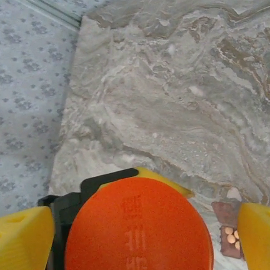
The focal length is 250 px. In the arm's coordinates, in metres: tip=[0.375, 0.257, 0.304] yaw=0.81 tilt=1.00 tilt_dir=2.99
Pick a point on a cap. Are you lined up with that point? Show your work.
Cap: pixel (139, 230)
Where the gripper would land, going straight down: (145, 217)
Error right in the image ≈ 0.008 m, ignoring height (the point only appears left of the landing spot because of the viewpoint)
Error up in the image ≈ -0.004 m
Image right, in the arm's axes = (cos(yaw), sin(yaw)) = (cos(0.81), sin(0.81)) = (0.689, 0.724)
Image up, in the arm's axes = (-sin(yaw), cos(yaw)) = (-0.724, 0.689)
Move = error right · image right + error up · image up = 0.008 · (0.689, 0.724) + (-0.004) · (-0.724, 0.689) = (0.008, 0.003) m
Target = tip + move = (0.375, 0.257) + (0.008, 0.003) = (0.383, 0.260) m
Length of the move = √(0.008² + 0.003²) = 0.009 m
Lined up (within 0.02 m)? 0.009 < 0.02, so yes
